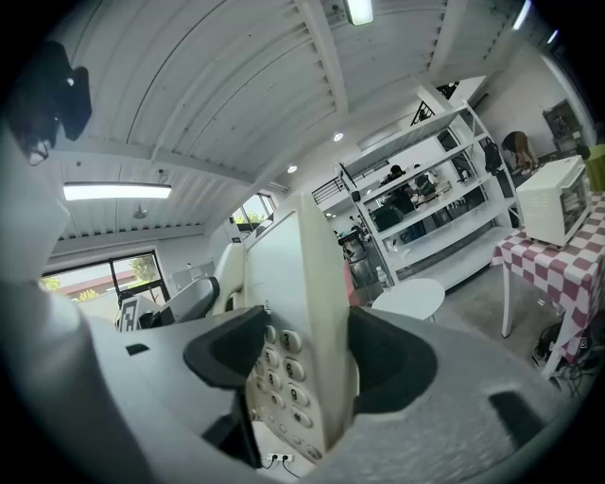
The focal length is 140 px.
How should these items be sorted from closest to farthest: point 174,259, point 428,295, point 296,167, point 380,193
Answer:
point 428,295 < point 380,193 < point 174,259 < point 296,167

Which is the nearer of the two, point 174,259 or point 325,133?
point 325,133

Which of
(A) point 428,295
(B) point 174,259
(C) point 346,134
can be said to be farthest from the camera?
(C) point 346,134

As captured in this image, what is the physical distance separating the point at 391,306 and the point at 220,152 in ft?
8.24

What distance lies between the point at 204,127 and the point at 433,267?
337.0cm

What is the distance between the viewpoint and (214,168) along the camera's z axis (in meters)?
1.71

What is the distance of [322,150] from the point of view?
5984 mm

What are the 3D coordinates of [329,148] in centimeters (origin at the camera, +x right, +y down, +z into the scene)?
(115.2, -417.2, 586.6)

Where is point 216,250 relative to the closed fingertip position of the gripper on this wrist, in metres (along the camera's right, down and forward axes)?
(-2.255, 0.232, 3.221)

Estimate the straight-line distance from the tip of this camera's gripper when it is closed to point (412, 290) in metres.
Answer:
1.14

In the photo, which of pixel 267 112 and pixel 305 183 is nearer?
pixel 267 112

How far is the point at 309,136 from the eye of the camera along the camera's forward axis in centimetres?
195.9

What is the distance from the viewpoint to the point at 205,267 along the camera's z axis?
251.2cm

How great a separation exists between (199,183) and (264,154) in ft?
3.77

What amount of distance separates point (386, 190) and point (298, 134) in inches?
65.81

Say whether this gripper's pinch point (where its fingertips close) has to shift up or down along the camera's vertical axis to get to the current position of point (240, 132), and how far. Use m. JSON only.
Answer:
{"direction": "up", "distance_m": 1.421}

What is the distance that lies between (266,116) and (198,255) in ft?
10.20

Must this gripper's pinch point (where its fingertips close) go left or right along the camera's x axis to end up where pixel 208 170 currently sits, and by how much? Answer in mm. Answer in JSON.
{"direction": "left", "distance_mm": 1295}

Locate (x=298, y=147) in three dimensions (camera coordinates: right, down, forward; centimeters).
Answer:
(-9.5, -146.1, 204.4)

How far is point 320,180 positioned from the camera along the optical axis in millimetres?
6324

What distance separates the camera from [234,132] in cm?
144.0

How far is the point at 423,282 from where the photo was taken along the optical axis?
2.864ft

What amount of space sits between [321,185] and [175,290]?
6386 millimetres

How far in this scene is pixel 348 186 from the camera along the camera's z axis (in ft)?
4.62

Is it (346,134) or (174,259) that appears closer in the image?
(174,259)

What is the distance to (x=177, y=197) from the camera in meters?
1.83

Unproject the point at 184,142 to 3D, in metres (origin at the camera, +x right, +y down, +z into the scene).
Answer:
(-1.350, -1.105, 1.145)
